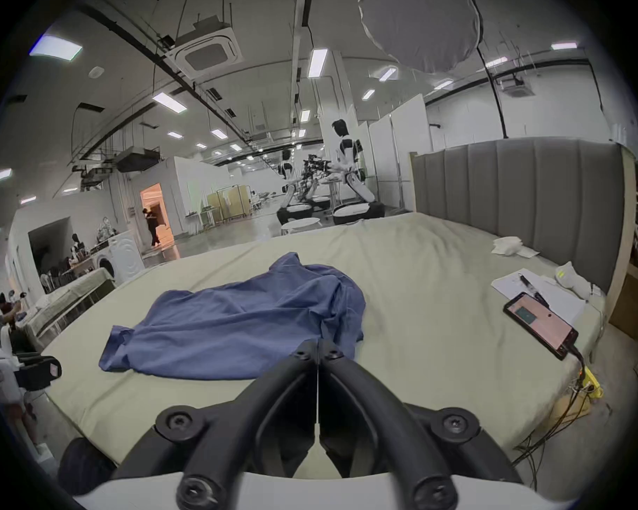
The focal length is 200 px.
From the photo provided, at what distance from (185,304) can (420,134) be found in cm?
304.8

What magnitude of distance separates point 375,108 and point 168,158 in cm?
953.7

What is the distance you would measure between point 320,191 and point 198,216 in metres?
4.71

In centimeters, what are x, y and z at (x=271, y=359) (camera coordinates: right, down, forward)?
(-7.4, 16.2, 27.6)

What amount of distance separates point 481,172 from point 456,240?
0.978 ft

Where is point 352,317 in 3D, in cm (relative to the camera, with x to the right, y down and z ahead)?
(5.8, 11.0, 33.2)

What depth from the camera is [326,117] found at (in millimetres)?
5116

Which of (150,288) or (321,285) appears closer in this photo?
(321,285)

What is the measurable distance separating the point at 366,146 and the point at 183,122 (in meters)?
7.46

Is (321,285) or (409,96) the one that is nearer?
(321,285)

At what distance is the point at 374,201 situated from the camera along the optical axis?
263.5 cm

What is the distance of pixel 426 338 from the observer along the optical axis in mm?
270

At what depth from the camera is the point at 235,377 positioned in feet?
0.81

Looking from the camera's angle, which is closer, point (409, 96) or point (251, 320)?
point (251, 320)

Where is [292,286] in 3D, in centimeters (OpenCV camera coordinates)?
(-6.5, 7.7, 47.8)

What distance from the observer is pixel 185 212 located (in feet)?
19.67

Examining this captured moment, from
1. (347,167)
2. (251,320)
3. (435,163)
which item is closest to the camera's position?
(251,320)

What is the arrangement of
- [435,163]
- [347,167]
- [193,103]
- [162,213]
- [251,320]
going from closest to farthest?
[251,320]
[435,163]
[347,167]
[193,103]
[162,213]

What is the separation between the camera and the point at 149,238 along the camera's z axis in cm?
588.8

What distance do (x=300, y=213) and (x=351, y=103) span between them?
420.9 cm

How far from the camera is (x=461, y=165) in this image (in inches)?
25.22

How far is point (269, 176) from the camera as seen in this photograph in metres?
7.37

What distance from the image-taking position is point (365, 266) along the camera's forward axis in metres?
0.56
